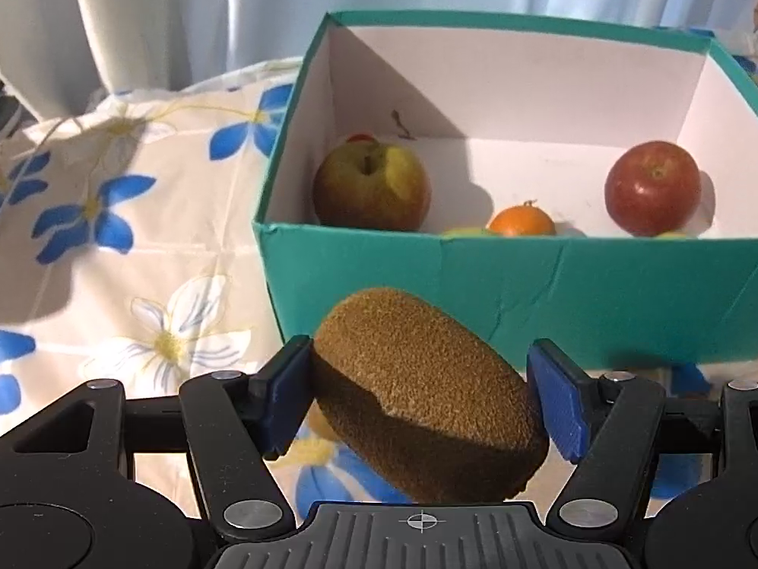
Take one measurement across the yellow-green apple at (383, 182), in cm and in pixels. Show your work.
Actual size: about 6.7 cm
Edges: (313, 178), (429, 186)
Size in pixels = sqrt((429 - 313)^2 + (186 - 178)^2) = 116 px
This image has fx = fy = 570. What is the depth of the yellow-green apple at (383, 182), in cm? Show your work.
Depth = focal length * actual size / size in pixels = 570 * 6.7 / 116 = 32.9 cm
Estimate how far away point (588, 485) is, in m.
0.07
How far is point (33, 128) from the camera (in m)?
0.44
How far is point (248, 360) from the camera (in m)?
0.29
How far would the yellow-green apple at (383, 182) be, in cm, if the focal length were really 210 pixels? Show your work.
Depth = focal length * actual size / size in pixels = 210 * 6.7 / 116 = 12.1 cm
